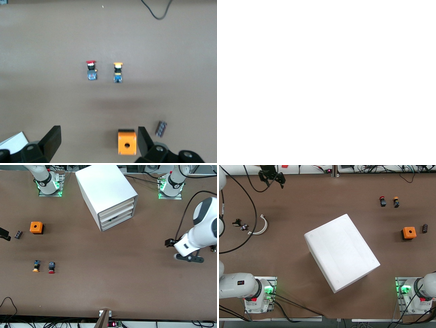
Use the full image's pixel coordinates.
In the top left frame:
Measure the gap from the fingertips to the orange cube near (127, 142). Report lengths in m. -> 0.415
